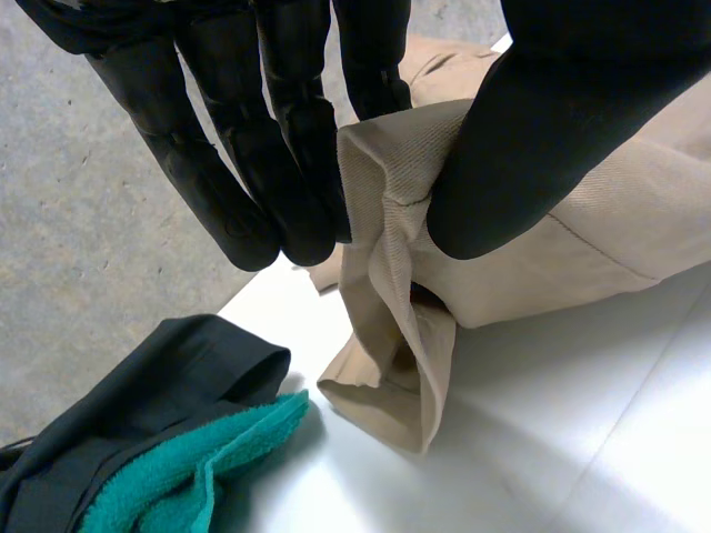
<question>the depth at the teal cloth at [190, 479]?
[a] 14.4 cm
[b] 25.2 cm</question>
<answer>[b] 25.2 cm</answer>
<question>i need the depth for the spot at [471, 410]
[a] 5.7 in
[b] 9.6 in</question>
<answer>[b] 9.6 in</answer>
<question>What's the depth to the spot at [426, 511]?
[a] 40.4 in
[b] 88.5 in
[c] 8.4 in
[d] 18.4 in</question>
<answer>[c] 8.4 in</answer>
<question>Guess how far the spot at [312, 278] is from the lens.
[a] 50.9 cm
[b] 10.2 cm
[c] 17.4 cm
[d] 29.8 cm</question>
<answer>[a] 50.9 cm</answer>
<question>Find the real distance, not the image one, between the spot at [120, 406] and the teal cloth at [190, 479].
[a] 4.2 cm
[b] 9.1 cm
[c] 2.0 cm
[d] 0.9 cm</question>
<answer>[b] 9.1 cm</answer>
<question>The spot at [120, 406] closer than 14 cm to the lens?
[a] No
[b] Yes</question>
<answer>[a] No</answer>
